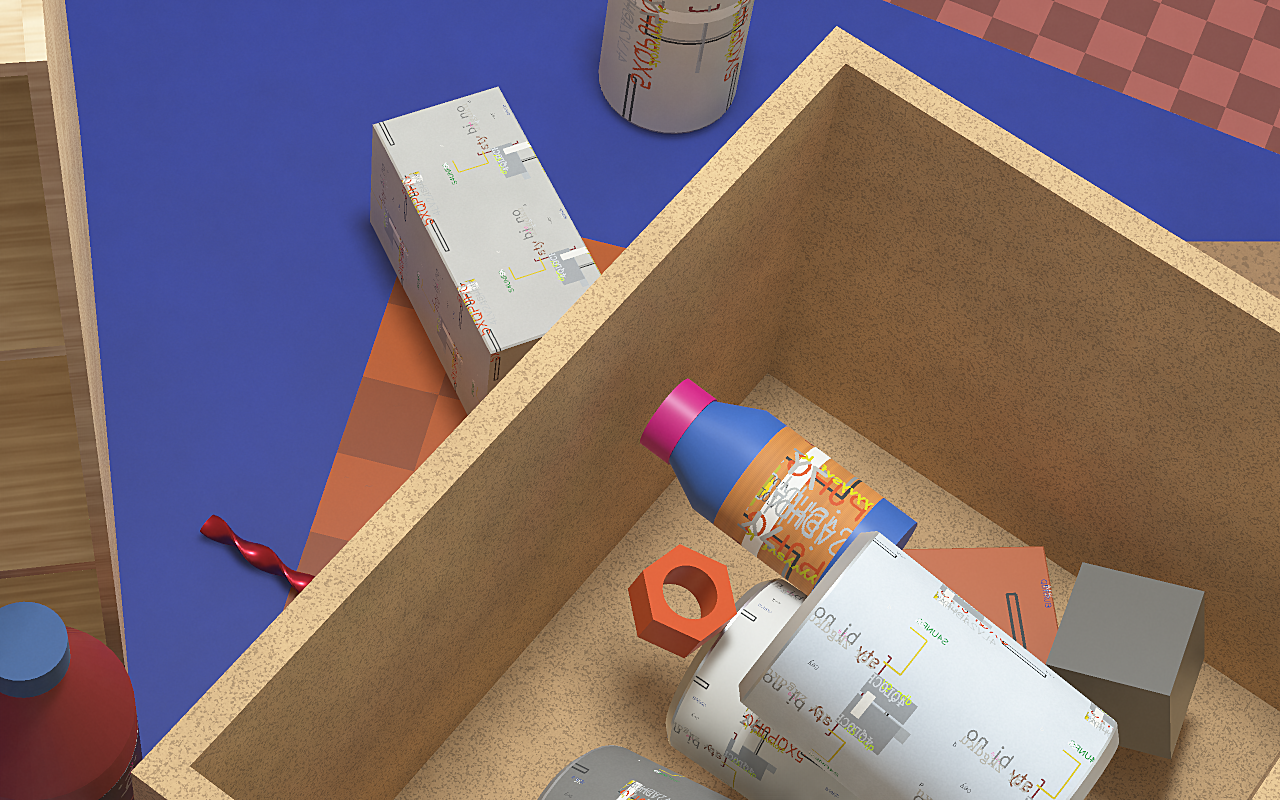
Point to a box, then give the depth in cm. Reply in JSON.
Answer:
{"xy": [475, 236], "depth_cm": 117.1}

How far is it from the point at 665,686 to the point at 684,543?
6.9cm

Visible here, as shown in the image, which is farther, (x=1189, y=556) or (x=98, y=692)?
(x=1189, y=556)

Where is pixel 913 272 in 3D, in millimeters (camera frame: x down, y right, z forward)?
(-51, 110, 1114)

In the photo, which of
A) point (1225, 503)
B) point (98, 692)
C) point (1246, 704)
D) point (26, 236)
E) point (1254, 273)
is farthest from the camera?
point (1254, 273)

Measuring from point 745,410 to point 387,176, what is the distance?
10.39 inches

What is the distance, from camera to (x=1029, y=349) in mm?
1101

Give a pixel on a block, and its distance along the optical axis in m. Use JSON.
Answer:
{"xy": [1132, 652], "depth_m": 1.077}

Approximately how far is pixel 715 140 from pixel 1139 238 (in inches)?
12.89

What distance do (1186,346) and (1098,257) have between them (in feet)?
0.156

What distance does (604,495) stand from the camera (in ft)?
3.651

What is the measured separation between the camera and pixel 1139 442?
1.098 m

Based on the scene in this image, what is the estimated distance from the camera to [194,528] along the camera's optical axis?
116.5 cm

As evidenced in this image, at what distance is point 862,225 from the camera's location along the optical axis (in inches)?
43.84

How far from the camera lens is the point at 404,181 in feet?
3.879

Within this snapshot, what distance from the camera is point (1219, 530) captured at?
1105mm

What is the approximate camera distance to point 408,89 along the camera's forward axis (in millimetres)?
1302

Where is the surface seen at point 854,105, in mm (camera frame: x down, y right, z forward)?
(-113, 83, 1064)

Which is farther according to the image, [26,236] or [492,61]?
[492,61]
